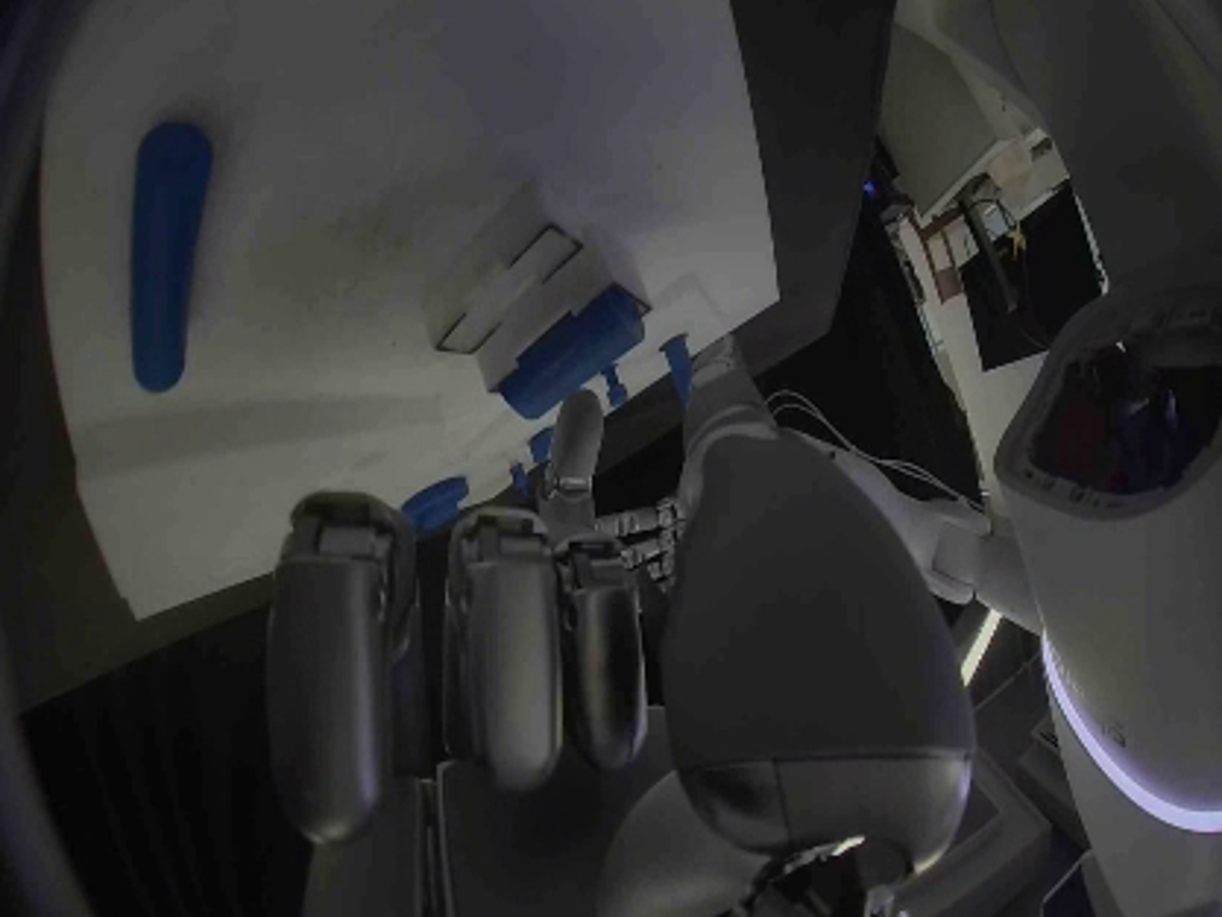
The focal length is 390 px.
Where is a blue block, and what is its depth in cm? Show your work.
Pixel: (581, 347)
Edge pixels: (507, 402), (637, 303)
Apparent size = √((637 − 507)² + (402 − 303)²) = 163 px
Real size ≈ 6.1 cm
Distance = focal length × real size / apparent size = 390 × 6.1 / 163 = 14.6 cm
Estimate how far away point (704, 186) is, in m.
0.136
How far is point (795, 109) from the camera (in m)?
0.115
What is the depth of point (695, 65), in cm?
8.3
